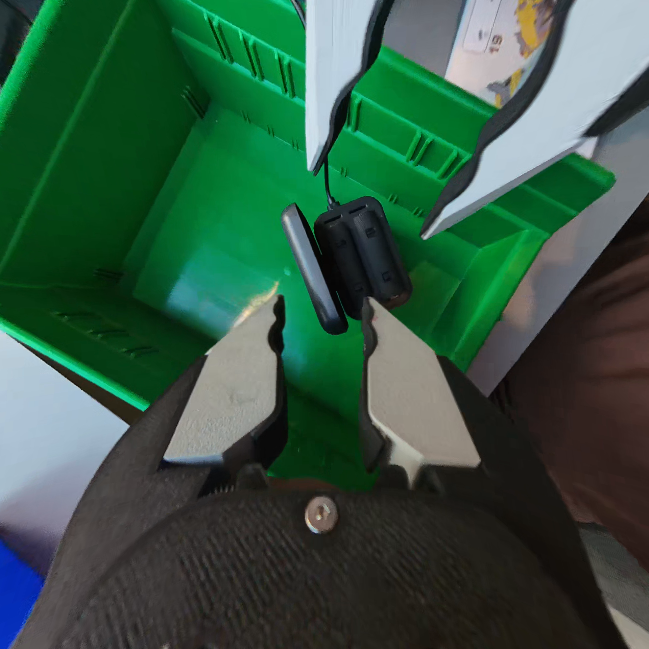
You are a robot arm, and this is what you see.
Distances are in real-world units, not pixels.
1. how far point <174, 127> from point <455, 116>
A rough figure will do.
approx 21 cm
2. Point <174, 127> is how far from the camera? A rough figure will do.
Approximately 22 cm.
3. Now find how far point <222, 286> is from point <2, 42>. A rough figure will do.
Around 27 cm.
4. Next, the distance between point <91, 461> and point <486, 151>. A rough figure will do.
~26 cm
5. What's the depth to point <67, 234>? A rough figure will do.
About 19 cm.
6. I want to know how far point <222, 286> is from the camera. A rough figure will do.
That's 24 cm.
